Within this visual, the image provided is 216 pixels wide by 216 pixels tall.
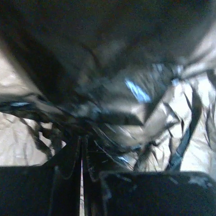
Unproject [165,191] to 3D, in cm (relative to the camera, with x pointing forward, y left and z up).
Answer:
(3.3, -0.9, -1.3)

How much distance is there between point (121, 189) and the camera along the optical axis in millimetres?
32

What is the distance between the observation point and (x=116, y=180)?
33mm

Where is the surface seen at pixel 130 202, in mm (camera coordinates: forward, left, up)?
(31, -3, -15)

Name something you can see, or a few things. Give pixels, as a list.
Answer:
- glossy bag (114, 108)

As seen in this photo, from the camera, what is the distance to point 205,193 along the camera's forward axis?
3.3 centimetres

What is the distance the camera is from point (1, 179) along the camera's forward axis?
0.03 m

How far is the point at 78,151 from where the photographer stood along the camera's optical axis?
0.10 metres

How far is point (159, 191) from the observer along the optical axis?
32 mm

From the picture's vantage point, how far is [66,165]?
80 mm

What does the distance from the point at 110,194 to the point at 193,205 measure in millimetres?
13

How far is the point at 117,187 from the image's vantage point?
0.03 meters
